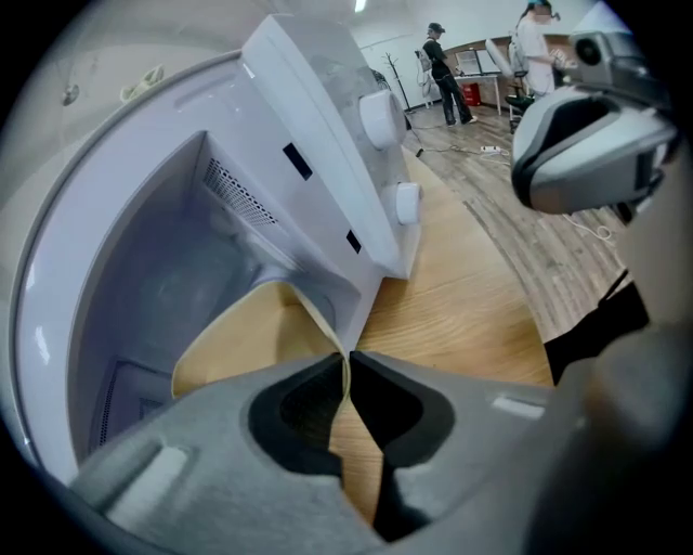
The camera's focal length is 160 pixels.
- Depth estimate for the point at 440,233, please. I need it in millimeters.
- Depth: 216 mm.
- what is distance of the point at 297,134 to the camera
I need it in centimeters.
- The camera is 7.6 cm from the point at 297,134.
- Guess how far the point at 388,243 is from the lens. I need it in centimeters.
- 14.1 cm, roughly.
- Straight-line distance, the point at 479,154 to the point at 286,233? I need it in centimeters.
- Looks like 224.8 cm.
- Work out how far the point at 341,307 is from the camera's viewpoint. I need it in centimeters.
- The camera is 17.7 cm from the point at 341,307.
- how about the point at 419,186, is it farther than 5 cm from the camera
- Yes.
